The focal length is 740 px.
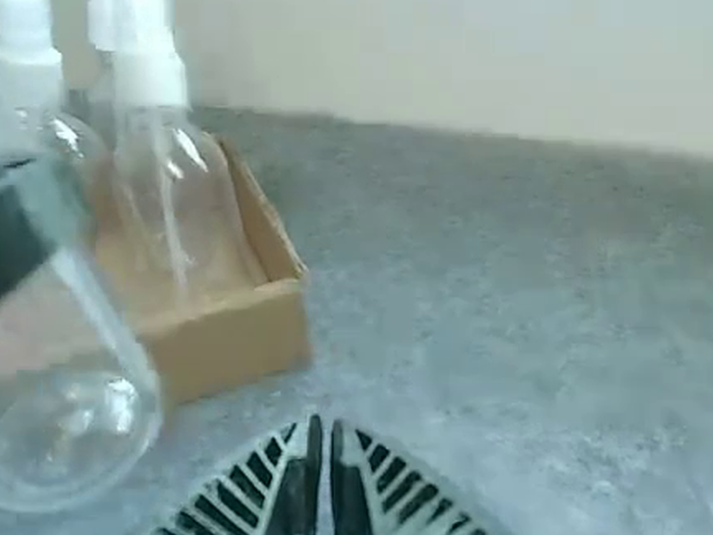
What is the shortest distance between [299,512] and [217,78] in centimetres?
46.9

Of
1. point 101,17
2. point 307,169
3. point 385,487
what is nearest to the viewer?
point 385,487

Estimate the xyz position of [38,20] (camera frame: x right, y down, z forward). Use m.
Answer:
(-0.111, -0.087, 0.269)

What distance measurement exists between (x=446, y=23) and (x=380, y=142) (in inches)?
3.15

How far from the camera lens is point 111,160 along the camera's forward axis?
0.316 m

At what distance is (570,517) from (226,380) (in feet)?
0.464

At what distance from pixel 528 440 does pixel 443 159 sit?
22.0 centimetres

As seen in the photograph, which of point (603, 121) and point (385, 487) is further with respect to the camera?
point (603, 121)

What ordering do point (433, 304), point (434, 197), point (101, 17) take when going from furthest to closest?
point (434, 197) > point (433, 304) > point (101, 17)

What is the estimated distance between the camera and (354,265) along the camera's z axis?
366 mm

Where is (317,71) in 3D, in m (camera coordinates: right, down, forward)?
(-0.025, -0.129, 0.498)

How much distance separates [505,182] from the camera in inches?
16.38

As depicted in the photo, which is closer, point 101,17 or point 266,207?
point 101,17

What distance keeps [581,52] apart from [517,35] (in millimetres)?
38

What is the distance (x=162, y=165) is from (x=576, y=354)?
17.7cm

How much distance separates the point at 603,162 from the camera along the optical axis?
1.388ft

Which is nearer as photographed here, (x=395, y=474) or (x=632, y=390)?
(x=395, y=474)

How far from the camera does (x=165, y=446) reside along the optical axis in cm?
28.1

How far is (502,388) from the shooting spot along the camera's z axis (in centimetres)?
28.8

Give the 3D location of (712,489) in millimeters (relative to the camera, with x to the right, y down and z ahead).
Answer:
(118, 74, 242)

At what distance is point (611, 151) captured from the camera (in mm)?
434

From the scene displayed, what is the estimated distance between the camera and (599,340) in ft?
0.998

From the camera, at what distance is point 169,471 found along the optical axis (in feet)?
0.889
